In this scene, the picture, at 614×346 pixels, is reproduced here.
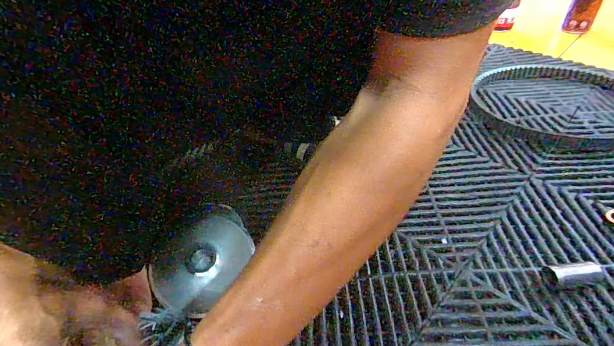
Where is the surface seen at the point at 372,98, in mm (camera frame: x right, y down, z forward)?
(43, -48, 221)

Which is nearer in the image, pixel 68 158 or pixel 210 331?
pixel 210 331

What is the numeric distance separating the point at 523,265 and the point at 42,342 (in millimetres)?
436

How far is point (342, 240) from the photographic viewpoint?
0.204 metres

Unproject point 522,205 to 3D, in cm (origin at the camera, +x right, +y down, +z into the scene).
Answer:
(27.7, 4.2, 44.8)

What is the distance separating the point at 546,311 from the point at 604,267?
8.9 cm

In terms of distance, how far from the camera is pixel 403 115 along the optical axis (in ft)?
0.675

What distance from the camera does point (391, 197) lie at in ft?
0.671

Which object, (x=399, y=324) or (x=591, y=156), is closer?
(x=399, y=324)

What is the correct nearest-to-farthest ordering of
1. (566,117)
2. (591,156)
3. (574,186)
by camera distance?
(574,186) → (591,156) → (566,117)

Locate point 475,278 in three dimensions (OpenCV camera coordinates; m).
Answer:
(0.183, 0.114, 0.380)

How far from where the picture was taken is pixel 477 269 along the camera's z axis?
0.388 m

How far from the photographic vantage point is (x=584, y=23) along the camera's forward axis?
2.677 ft

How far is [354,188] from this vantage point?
20.3cm

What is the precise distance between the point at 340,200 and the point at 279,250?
47 millimetres

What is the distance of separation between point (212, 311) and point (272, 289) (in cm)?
4.0

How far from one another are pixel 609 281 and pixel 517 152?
8.53 inches

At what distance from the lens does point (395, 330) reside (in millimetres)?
346

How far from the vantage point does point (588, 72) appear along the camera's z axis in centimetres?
67.5

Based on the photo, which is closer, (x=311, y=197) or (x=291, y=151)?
(x=311, y=197)

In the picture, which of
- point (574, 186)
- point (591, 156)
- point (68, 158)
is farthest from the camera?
point (591, 156)

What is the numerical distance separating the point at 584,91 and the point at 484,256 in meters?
0.462

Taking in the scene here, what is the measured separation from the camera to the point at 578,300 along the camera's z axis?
352 millimetres
